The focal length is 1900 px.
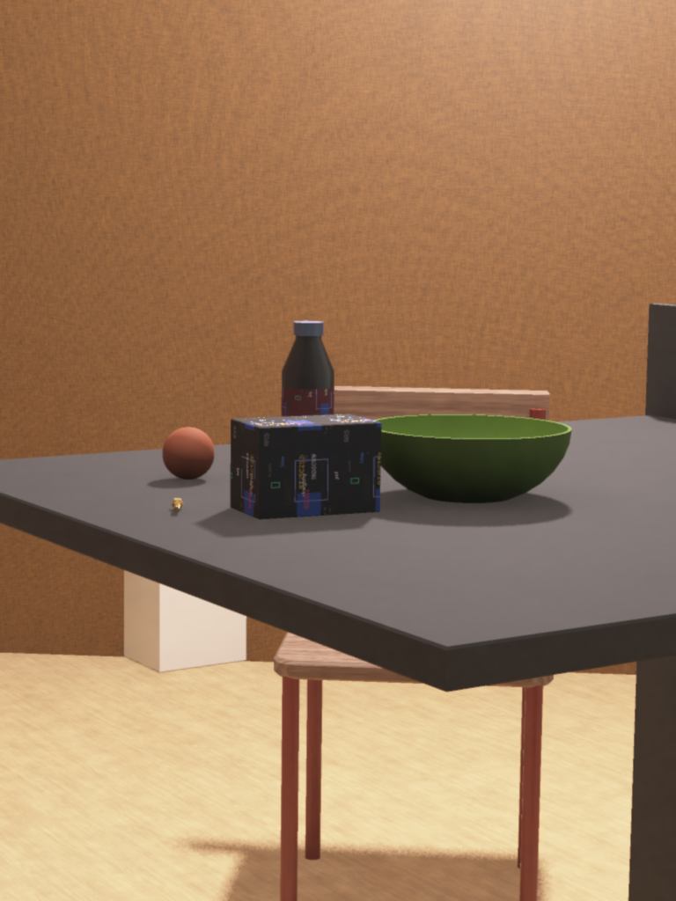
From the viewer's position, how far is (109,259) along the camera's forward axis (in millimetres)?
4738

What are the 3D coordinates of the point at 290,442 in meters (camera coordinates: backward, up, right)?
(-1.678, 0.007, -0.042)

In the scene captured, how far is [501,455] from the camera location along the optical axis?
67.85 inches

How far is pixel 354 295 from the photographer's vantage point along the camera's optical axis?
469.5cm

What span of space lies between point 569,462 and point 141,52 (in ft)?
9.43

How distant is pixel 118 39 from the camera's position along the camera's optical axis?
4664mm

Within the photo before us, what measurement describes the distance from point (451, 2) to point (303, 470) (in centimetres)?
311.1

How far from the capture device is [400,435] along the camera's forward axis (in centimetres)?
174.3

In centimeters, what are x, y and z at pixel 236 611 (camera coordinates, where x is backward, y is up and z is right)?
(-143.5, -12.1, -7.7)

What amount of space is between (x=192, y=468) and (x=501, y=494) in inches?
12.56

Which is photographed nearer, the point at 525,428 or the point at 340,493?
the point at 340,493

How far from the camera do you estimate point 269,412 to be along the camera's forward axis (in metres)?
4.75

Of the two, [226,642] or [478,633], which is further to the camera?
[226,642]

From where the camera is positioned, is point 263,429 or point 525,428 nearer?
point 263,429

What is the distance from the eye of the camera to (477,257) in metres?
4.66

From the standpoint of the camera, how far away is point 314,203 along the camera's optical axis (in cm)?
467.4
